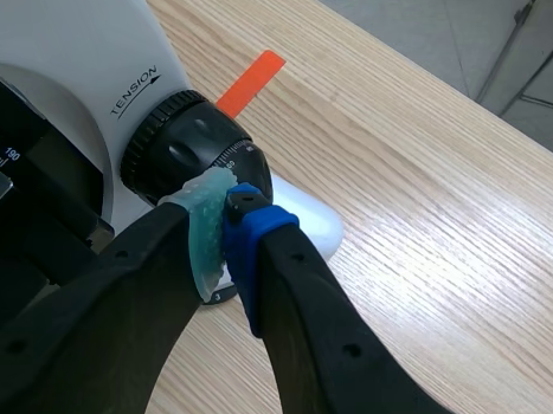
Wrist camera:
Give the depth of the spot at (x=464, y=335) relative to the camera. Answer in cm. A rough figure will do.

Close to 34 cm.

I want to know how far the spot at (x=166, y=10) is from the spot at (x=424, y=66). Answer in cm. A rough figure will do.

It comes to 115 cm.

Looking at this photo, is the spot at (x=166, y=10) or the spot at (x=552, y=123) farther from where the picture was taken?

The more distant is the spot at (x=552, y=123).

